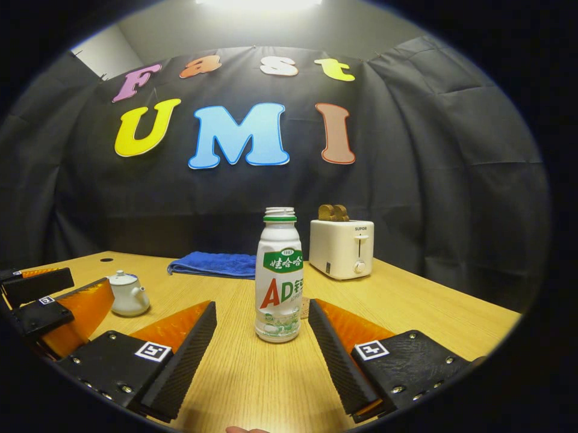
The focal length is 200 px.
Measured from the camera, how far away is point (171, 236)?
614 mm

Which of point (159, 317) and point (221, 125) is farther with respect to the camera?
point (221, 125)

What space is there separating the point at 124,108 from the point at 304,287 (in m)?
1.142

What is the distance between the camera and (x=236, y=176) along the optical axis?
0.626 metres

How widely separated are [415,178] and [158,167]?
1.046 m

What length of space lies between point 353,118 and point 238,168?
0.546m

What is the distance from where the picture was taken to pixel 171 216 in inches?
23.83

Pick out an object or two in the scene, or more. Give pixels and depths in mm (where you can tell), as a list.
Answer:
- white toaster (342, 248): 453 mm
- round coaster (304, 308)
- teapot (128, 293): 203 mm
- white water bottle (279, 282)

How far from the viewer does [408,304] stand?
0.292 m

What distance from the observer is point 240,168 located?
0.626m

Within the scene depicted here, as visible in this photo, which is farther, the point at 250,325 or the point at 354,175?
the point at 354,175

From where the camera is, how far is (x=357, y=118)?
691 millimetres

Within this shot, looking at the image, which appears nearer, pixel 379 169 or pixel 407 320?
pixel 407 320

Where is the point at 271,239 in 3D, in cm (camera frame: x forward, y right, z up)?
(21.0, -1.9, -2.8)

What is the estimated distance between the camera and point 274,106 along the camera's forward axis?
632mm

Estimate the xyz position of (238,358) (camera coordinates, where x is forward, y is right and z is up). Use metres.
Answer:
(0.167, -0.053, -0.196)

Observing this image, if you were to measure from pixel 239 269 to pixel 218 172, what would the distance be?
0.379m

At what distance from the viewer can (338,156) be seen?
68.1 cm
